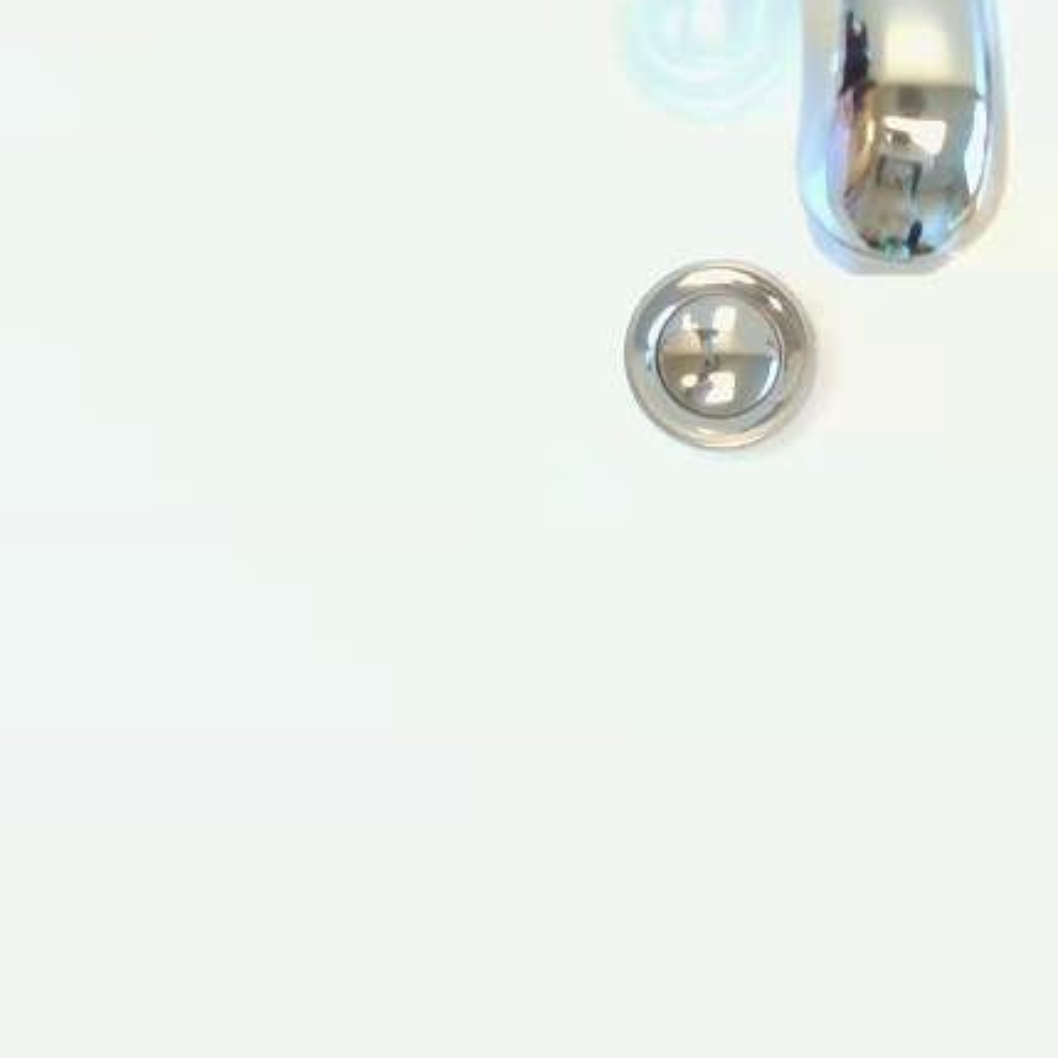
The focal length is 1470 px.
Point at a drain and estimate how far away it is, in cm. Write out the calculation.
Position in the image: (723, 351)
Endpoints: (718, 265), (718, 447)
Size in pixels = 447 - 265 = 182 px
True size ≈ 6.2 cm
Depth = focal length * true size / size in pixels = 1470 * 6.2 / 182 = 50.1 cm
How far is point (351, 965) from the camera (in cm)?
48.0
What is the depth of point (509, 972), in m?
0.475
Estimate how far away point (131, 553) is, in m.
0.507
